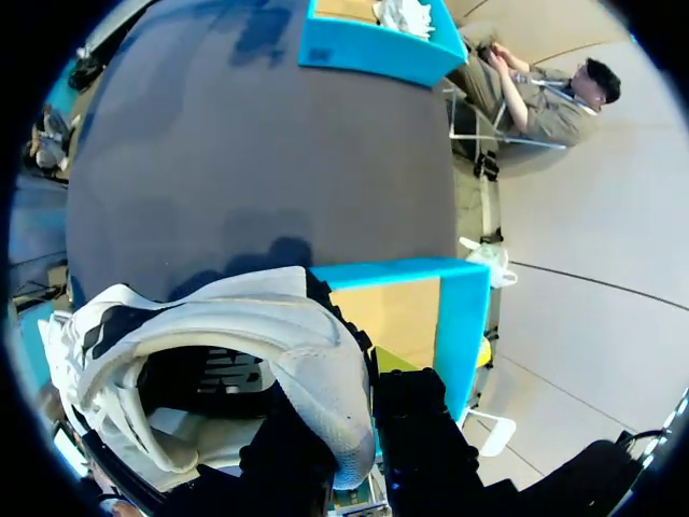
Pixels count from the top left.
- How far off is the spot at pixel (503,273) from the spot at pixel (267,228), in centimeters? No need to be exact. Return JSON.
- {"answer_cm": 143}
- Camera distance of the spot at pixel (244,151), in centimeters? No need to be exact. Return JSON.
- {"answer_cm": 31}
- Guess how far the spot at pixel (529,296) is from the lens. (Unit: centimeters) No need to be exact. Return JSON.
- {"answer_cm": 124}
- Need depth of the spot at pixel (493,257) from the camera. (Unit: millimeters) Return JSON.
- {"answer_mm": 1347}
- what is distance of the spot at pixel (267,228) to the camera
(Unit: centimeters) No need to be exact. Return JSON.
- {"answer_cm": 35}
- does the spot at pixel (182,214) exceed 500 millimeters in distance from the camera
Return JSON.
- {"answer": false}
